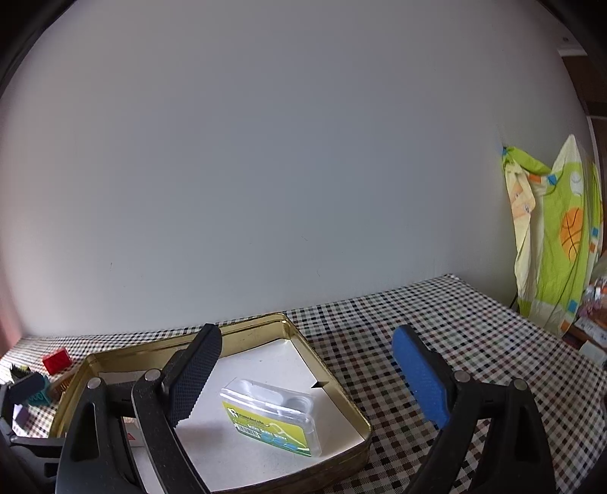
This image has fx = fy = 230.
**Please report the distance between the lens and the checkered cloth seen at column 436, row 334. No need to be exact.**
I'd estimate 11 in.

**depth of the floss case seen at column 273, row 416
No need to be exact.**
Somewhere near 5 in.

**How far does the camera sit from the surface at column 435, row 277? No need to be exact.**
The camera is 17 in from the surface at column 435, row 277.

**Tell me: the surface at column 289, row 440 or the surface at column 374, row 100, which is nearer the camera?**
That's the surface at column 289, row 440.

